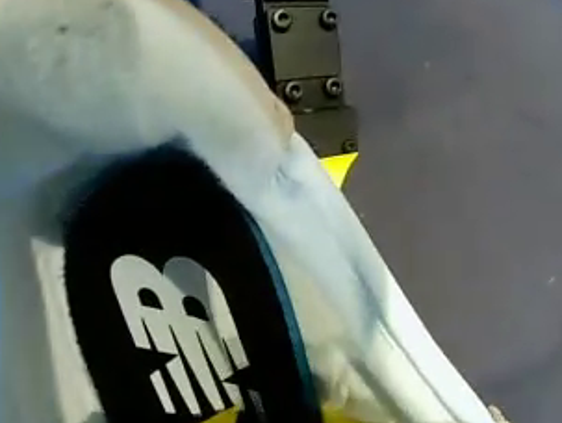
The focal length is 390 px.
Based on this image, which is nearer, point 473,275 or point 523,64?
point 473,275

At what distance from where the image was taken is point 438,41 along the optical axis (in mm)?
190

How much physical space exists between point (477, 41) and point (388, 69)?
7.7 centimetres

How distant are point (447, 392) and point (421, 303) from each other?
2.69 inches

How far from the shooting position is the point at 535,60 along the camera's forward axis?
0.210m

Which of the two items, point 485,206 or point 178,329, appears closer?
point 178,329

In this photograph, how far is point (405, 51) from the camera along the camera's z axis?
0.182m

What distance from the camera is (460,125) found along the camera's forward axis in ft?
0.586

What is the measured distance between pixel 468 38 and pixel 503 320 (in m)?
0.158

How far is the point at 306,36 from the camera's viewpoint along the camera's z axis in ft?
0.326

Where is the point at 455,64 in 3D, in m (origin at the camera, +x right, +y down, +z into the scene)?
(0.093, -0.083, 0.188)

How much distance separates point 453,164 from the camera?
0.172m

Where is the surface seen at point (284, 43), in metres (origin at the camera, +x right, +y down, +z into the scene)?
(0.001, -0.045, 0.098)

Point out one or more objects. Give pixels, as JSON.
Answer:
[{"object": "black insole", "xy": [177, 307]}, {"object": "shoe", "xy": [6, 104]}]

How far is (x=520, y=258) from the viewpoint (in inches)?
6.67

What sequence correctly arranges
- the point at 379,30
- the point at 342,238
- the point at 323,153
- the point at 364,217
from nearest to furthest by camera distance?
1. the point at 342,238
2. the point at 323,153
3. the point at 364,217
4. the point at 379,30

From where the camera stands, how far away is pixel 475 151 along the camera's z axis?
0.177 metres

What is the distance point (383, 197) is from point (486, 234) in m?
0.058
